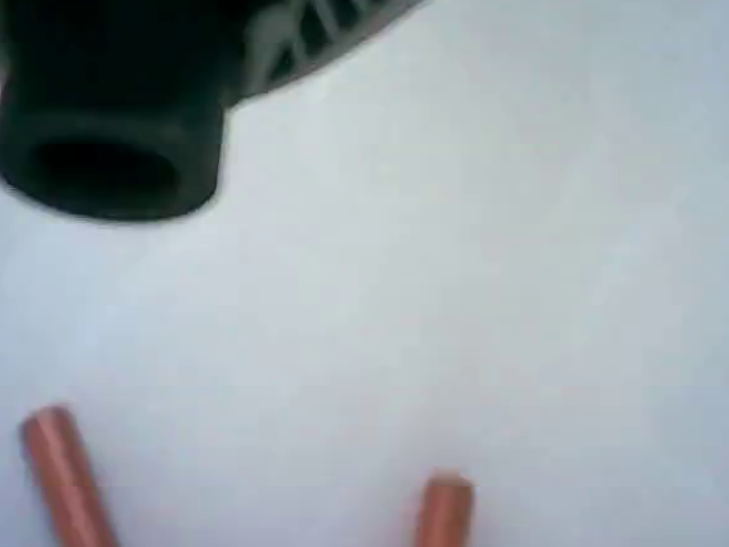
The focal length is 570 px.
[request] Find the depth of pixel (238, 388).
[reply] 10.4 inches
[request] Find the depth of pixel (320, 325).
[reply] 10.2 inches
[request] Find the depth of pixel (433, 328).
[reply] 10.2 inches
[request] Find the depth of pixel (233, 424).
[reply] 10.6 inches
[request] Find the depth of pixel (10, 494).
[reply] 10.7 inches
